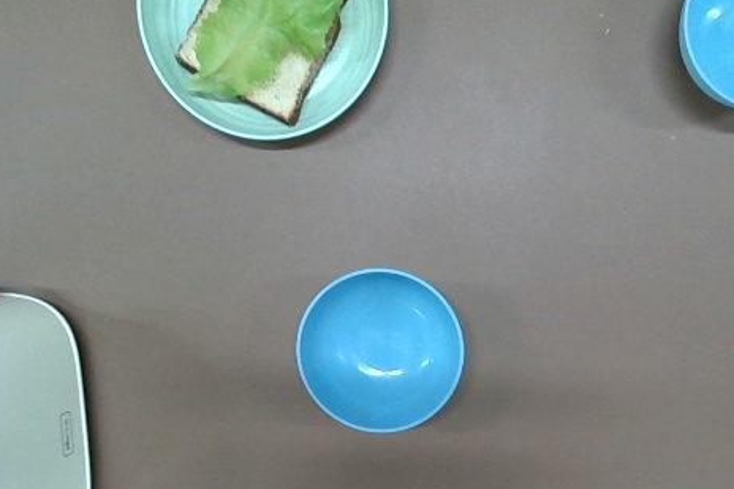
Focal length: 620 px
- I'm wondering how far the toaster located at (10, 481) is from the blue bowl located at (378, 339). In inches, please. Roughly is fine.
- 12 in
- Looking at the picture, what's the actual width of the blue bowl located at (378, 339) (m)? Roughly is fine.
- 0.14 m
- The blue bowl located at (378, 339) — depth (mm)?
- 535 mm
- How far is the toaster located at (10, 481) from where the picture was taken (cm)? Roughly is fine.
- 45 cm
